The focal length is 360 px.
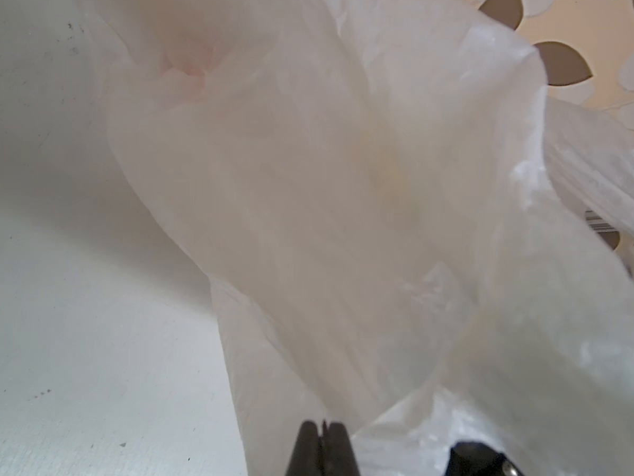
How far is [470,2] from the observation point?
20.31 inches

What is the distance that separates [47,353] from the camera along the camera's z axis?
7.79 inches

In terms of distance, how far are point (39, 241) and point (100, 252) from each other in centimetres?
2.9

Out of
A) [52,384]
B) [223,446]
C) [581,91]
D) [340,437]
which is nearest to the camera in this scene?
[340,437]

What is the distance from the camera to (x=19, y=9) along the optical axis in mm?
200

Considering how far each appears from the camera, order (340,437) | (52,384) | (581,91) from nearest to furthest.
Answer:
(340,437) < (52,384) < (581,91)

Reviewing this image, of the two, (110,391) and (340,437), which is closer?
(340,437)

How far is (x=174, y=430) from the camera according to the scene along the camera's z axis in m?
0.237

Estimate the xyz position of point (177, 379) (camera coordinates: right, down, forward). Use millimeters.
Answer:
(-94, 90, 241)

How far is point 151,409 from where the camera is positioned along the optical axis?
0.752ft

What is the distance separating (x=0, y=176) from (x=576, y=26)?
2.173ft

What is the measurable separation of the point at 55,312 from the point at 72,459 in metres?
0.079

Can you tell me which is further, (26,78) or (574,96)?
(574,96)

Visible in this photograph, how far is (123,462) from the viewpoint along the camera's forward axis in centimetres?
21.7

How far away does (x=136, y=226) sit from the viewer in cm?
23.1

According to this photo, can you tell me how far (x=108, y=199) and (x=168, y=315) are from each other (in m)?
0.079

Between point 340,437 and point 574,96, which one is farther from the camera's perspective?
point 574,96

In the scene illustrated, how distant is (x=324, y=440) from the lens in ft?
0.275

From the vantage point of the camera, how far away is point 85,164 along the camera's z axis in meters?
0.215

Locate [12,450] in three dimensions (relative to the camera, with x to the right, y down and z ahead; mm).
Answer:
(-158, 104, 186)

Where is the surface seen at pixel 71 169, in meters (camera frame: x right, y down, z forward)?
(-0.143, -0.037, 0.211)

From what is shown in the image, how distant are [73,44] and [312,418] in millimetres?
240

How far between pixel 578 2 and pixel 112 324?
0.638 meters
